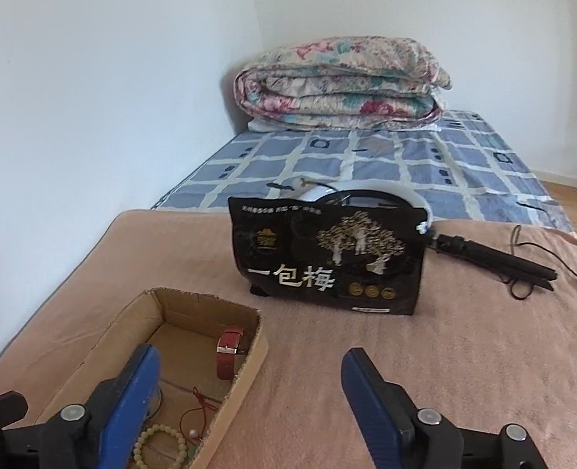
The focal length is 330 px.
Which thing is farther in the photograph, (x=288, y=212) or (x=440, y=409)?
(x=288, y=212)

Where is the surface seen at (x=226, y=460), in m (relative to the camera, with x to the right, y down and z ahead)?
(-0.053, 0.213, 0.252)

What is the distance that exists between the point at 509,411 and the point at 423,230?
22.2 centimetres

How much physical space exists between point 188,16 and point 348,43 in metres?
0.520

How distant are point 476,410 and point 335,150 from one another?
77.4 cm

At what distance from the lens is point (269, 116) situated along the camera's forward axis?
1113mm

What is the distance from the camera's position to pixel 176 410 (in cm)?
29.7

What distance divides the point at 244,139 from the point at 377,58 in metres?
0.549

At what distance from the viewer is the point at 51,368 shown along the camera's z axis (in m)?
0.345

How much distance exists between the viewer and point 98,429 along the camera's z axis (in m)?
0.062

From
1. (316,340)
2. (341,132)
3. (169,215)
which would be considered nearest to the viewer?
(316,340)

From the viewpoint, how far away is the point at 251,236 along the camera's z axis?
0.405 m

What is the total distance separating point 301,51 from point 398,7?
0.652 meters

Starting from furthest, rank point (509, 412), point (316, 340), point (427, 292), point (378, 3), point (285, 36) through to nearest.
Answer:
point (285, 36) > point (378, 3) > point (427, 292) > point (316, 340) > point (509, 412)

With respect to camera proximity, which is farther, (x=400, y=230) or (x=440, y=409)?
(x=400, y=230)

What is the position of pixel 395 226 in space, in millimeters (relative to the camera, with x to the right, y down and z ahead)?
(115, -10, 340)

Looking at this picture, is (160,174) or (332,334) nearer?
(332,334)

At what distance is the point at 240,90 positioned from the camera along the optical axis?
1.067m

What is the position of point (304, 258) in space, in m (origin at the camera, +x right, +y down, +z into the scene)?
(0.020, 0.028, 0.395)

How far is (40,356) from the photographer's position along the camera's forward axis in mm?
362

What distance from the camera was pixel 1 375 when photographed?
32.7 cm

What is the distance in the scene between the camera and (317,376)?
1.082 feet

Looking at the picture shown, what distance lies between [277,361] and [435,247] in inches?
12.01
